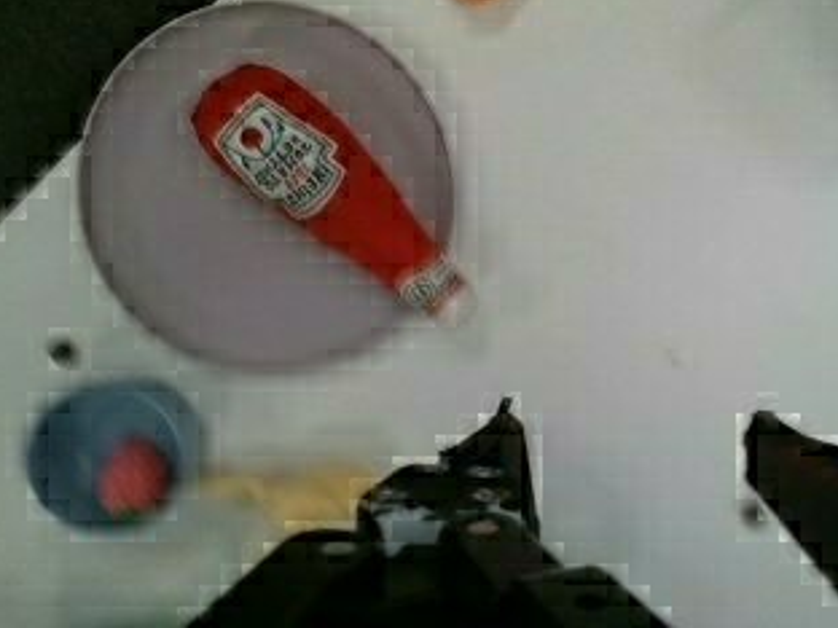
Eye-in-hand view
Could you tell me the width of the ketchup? Close to 64 mm.
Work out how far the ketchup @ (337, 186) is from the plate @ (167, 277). Somewhere around 136 mm.
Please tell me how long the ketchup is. I'd put the ketchup at 218 mm.
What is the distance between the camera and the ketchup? Maybe 533 mm.
